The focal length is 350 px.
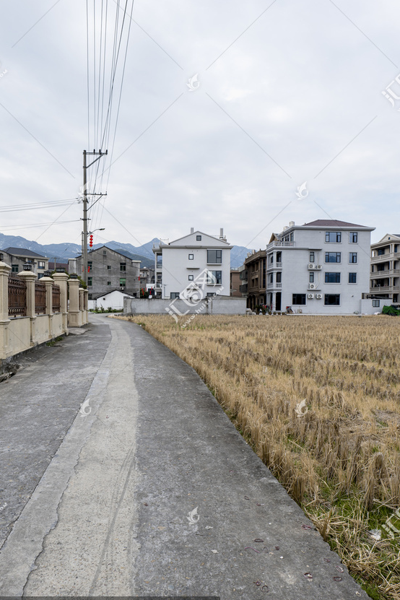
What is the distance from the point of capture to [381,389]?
6886 millimetres

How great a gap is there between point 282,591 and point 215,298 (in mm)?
42036

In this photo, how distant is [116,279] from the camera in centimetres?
6909

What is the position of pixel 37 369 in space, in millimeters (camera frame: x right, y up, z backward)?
(-4152, -1778, -8823)

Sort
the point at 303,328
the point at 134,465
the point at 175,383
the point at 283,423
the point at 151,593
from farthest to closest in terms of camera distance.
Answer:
the point at 303,328
the point at 175,383
the point at 283,423
the point at 134,465
the point at 151,593

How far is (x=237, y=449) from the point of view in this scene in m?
4.19

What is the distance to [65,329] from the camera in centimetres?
1663

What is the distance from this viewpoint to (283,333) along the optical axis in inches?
742

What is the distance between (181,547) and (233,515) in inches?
22.3

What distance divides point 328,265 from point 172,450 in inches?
1991

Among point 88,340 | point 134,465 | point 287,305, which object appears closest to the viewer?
point 134,465

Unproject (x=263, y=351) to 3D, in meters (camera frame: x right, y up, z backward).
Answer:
(2.09, -1.72, -11.51)

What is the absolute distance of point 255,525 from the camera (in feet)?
9.05

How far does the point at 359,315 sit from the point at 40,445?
1833 inches

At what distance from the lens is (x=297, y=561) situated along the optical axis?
7.84 ft

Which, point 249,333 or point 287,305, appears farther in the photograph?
point 287,305

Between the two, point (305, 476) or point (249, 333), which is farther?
point (249, 333)

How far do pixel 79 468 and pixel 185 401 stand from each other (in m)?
2.70

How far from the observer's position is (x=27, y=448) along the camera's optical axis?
4131 millimetres

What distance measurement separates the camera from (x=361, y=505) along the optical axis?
3064mm

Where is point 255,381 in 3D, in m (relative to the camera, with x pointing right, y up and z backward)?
(1.13, -1.67, -7.11)

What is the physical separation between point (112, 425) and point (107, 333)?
47.0ft

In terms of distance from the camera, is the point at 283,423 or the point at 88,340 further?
the point at 88,340
